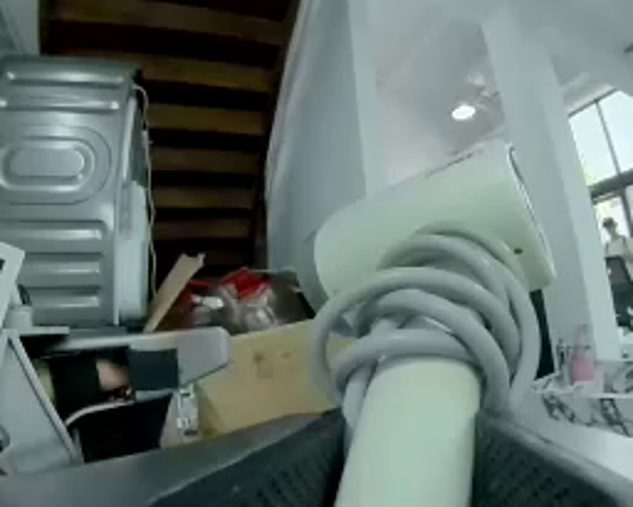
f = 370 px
Q1. How far off is the spot at (149, 387) from whoever took this picture, in meters? Number only.
A1. 0.18

Q2. distance from the spot at (258, 75) to the spot at (134, 226), in meters? Number only.
A2. 1.25

Q3. how far away is the spot at (258, 75) from the camera in this shot
In meters, please. Number only.
A3. 2.06

Q4. Can you tell me which is farther away, the spot at (134, 226) or the spot at (325, 255)?
A4. spot at (134, 226)

Q5. ok so the spot at (127, 226) and the spot at (498, 80), which one is further away from the camera in this shot
A5. spot at (498, 80)

Q6. So how far away from us is the spot at (475, 317) in this picture, in meters? Number only.
A6. 0.10

Q7. Can you measure the spot at (475, 317) to the spot at (149, 387), in meters? Number only.
A7. 0.16

